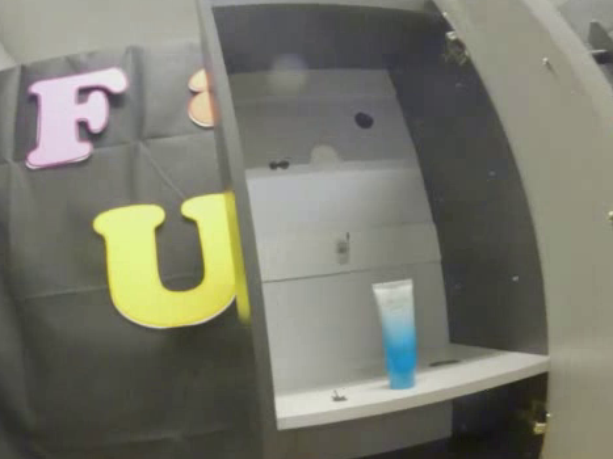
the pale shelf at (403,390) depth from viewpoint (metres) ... 0.464
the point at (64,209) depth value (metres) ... 0.941
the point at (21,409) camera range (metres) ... 0.769
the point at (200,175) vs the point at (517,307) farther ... point at (200,175)
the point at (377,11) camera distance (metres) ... 0.587
